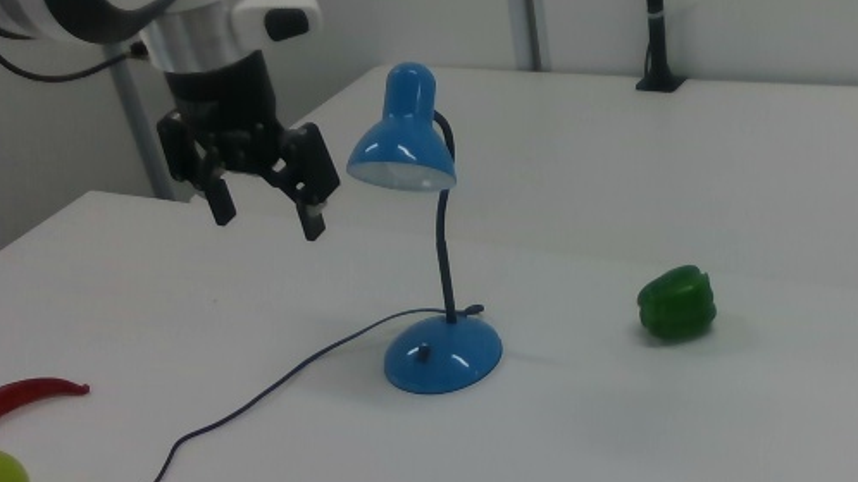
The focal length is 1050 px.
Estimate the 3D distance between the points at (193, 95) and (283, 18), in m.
0.090
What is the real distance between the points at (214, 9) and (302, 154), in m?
0.127
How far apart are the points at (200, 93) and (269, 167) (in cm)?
8.3
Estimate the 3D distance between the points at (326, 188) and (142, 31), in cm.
17.9
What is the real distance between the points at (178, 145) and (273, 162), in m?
0.090
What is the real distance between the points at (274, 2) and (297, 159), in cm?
12.1
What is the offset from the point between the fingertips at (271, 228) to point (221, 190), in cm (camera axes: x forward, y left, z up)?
-0.2, 4.3, 3.3
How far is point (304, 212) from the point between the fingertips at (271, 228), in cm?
5.9
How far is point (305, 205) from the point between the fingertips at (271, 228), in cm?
6.2
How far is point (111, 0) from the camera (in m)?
0.653
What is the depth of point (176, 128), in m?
0.862
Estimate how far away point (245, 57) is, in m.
0.806
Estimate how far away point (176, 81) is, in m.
0.789
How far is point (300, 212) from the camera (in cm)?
86.4
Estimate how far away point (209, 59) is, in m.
0.762
